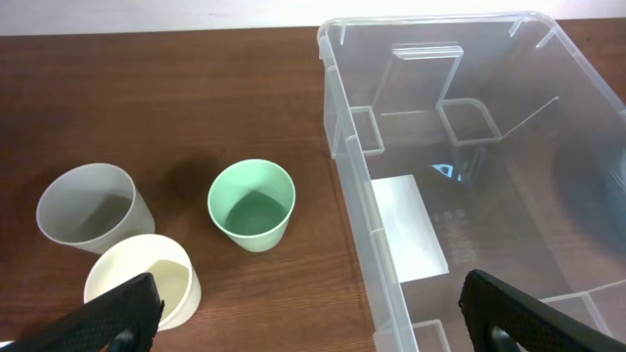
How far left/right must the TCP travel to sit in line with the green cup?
left by 6.9 centimeters
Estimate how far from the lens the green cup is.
35.3 centimeters
